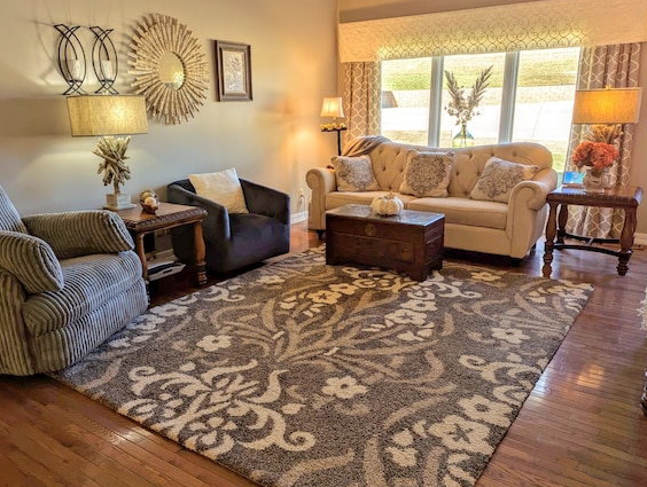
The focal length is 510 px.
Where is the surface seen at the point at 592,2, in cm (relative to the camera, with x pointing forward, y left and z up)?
(458, -241, 216)

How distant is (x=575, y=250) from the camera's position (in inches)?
178

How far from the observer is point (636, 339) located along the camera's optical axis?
2.88 m

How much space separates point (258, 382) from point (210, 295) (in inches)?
49.7

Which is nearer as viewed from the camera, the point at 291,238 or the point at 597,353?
the point at 597,353

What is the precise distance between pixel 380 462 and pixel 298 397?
1.77ft

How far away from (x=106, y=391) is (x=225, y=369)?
0.56 metres

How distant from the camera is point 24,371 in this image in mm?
2385

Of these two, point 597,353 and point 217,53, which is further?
point 217,53

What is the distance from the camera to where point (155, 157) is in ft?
13.6

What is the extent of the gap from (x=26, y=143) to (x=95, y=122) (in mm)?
538

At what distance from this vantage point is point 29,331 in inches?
92.8

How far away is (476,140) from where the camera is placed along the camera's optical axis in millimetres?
5577

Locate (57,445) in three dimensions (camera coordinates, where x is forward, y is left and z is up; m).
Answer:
(1.98, 1.05, -0.80)

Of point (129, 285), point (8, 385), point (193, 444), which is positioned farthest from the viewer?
point (129, 285)

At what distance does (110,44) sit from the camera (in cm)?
371

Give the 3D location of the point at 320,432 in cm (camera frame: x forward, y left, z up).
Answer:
(205, 1, -76)

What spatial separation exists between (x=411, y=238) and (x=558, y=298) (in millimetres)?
1056

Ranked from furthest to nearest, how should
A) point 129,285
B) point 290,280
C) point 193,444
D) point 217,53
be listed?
point 217,53 → point 290,280 → point 129,285 → point 193,444

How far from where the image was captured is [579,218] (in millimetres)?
4996

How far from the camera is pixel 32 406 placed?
7.37ft

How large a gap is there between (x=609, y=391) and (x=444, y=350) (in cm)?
77
